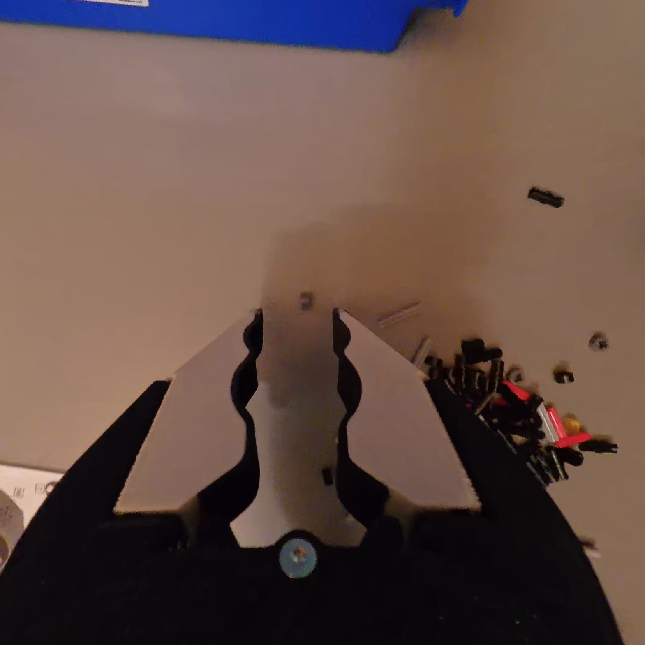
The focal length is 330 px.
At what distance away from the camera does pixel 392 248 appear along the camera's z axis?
170 millimetres

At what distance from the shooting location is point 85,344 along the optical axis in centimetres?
15.0

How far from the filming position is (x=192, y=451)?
0.229 ft

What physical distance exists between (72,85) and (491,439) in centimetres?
22.5

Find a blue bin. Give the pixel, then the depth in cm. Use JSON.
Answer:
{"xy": [248, 3], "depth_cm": 14.6}

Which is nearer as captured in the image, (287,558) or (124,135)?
(287,558)

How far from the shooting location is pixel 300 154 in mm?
168

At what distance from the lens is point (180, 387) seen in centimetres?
8.7

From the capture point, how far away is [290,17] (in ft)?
0.497

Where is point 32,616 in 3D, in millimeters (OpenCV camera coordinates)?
(-43, 43, 42)

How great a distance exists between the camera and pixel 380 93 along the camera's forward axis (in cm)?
17.4

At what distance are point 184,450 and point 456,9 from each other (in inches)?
7.49

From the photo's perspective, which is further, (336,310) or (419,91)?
(419,91)

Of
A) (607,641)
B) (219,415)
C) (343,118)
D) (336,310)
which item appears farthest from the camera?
(343,118)

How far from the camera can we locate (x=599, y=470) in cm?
17.3

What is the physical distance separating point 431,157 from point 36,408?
8.92 inches

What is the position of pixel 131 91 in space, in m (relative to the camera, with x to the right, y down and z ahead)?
(-0.092, -0.109, 0.161)

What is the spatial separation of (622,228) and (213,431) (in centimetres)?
21.8
